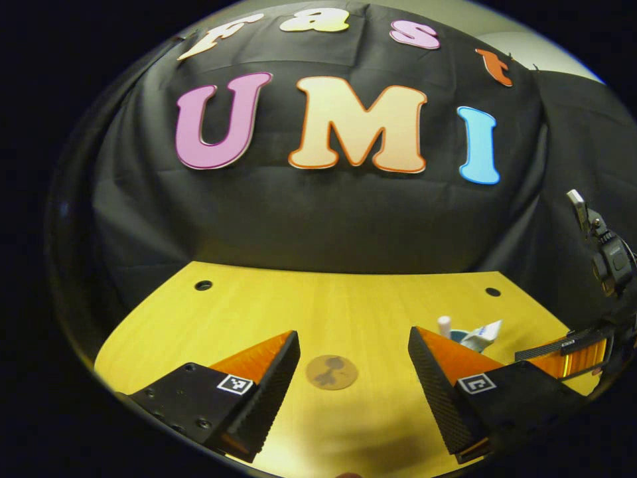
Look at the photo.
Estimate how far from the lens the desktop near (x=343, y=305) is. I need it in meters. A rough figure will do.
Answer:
It's roughly 0.48 m from the lens.
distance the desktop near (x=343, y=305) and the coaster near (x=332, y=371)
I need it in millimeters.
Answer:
About 208 mm apart.
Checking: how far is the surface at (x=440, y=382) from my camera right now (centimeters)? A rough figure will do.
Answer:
6 cm.
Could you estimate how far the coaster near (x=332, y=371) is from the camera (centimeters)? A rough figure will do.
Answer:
Depth: 29 cm.
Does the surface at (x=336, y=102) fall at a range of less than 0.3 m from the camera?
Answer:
No
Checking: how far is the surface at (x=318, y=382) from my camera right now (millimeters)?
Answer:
It's 267 mm away.
